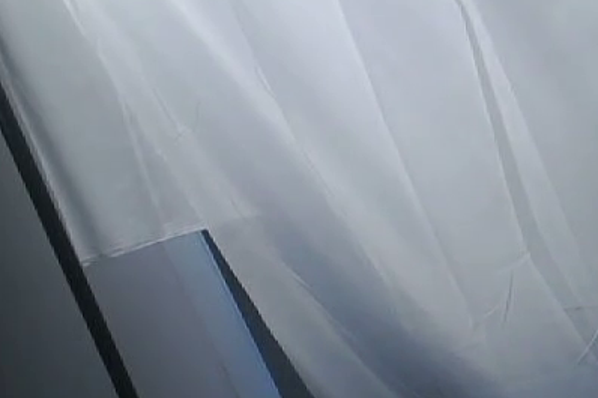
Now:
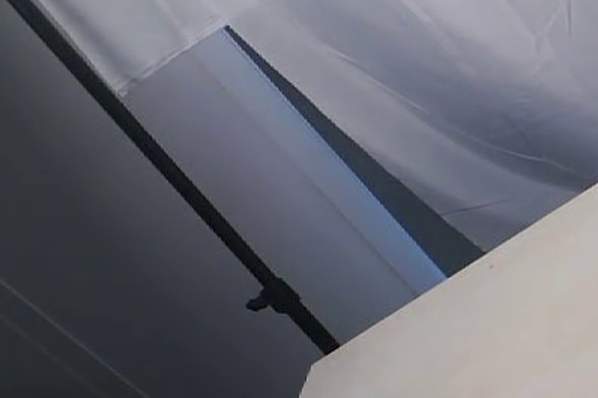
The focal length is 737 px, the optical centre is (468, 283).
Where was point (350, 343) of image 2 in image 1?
out of view
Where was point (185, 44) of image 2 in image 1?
[162, 236]
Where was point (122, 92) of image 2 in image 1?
[86, 262]
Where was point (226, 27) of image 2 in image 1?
[203, 231]
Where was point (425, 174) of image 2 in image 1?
out of view
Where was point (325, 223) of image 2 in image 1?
out of view
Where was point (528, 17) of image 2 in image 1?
[471, 302]
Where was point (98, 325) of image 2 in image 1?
out of view
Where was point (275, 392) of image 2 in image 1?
out of view
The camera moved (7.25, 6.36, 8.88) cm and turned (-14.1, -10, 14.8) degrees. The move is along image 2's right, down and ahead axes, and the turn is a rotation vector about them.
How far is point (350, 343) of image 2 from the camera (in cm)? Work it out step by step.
In image 1: out of view, so can't triangulate
Depth: about 78.8 cm
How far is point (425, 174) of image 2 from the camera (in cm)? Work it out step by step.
In image 1: out of view, so can't triangulate
Depth: about 97.0 cm
